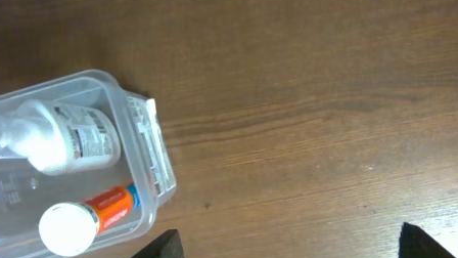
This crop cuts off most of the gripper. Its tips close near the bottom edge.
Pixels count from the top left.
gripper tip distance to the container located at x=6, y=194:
39.2 cm.
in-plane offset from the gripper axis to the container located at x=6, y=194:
Left by 29.3 cm; down by 14.1 cm.
